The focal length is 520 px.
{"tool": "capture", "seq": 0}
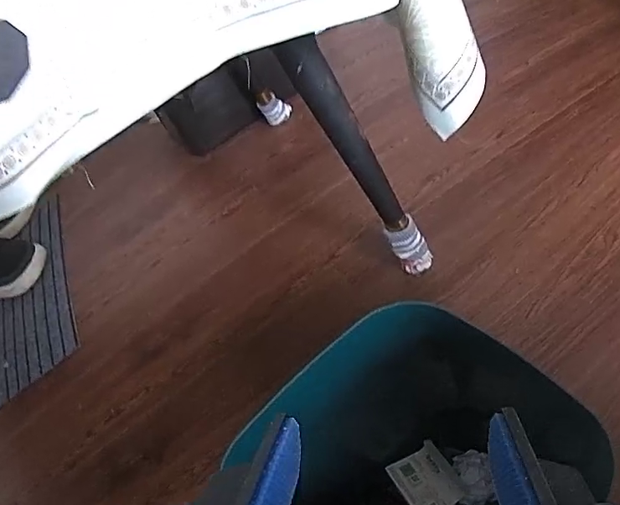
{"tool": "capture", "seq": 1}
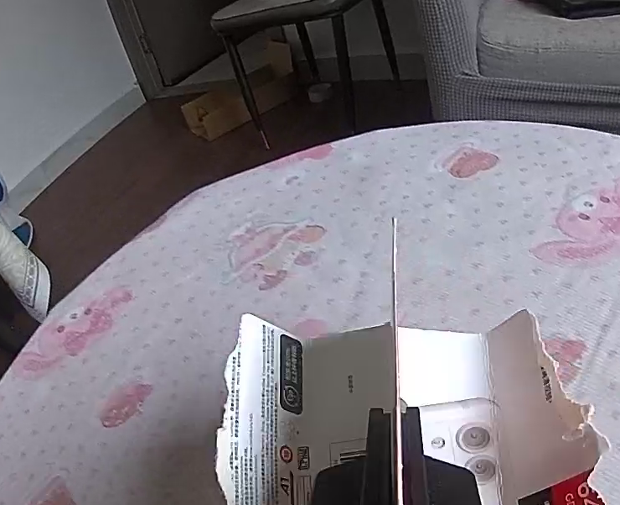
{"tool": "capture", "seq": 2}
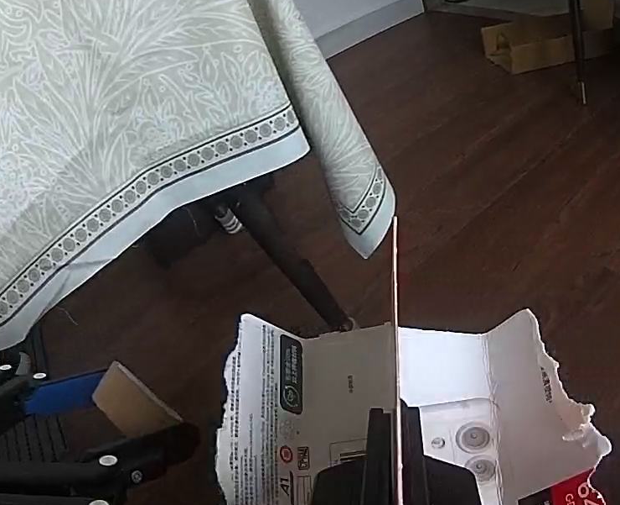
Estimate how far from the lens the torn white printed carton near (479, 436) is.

About 13.5 cm.

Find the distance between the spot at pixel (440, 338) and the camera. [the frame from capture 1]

Around 15.5 cm.

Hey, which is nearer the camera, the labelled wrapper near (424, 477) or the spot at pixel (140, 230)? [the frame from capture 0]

The labelled wrapper near (424, 477) is nearer the lens.

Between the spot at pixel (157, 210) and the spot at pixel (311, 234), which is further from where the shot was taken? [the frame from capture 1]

The spot at pixel (157, 210) is deeper.

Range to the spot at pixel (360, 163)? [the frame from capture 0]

Roughly 62.3 cm.

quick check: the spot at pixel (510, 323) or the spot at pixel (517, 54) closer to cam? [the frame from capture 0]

The spot at pixel (510, 323) is the nearer one.

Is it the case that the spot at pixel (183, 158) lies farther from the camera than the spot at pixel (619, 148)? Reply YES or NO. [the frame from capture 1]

YES

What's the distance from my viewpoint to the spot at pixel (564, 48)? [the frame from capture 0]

Looks like 102.8 cm.

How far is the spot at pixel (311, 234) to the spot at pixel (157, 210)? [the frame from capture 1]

That's roughly 130.6 cm.

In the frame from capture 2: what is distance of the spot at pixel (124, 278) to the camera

About 127.1 cm from the camera.

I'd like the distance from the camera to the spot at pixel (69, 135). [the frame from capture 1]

That's 207.3 cm.

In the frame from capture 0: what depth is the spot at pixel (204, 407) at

About 73.0 cm.

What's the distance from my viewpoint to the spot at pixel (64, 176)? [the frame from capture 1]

Maybe 199.4 cm.

